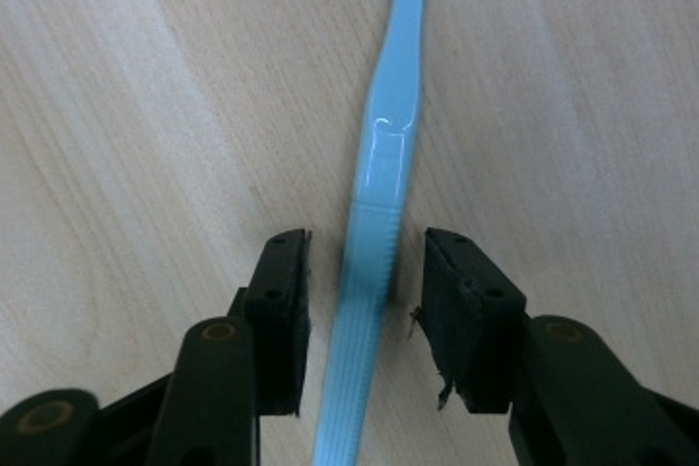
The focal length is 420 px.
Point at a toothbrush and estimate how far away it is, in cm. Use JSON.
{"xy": [389, 119], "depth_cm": 10.1}
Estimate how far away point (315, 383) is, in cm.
12.4
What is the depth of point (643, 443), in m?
0.047
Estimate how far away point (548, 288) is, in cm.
11.4
